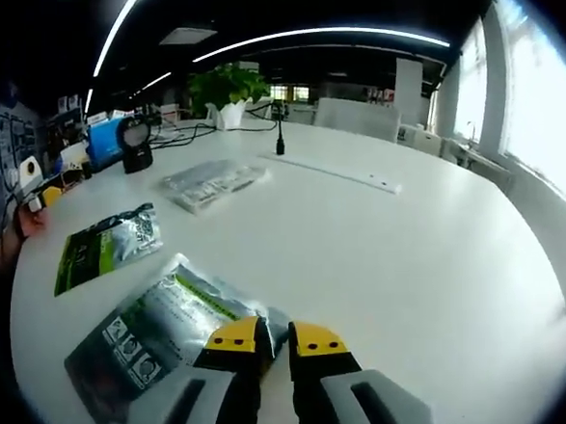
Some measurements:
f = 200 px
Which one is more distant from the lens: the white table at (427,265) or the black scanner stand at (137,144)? Of the white table at (427,265) and the black scanner stand at (137,144), the camera is farther from the black scanner stand.
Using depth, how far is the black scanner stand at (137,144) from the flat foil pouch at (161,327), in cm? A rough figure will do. Going straight from the black scanner stand at (137,144) to the flat foil pouch at (161,327) covers 43 centimeters.
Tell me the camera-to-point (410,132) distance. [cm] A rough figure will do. Point (410,132) sits 218 centimeters from the camera.
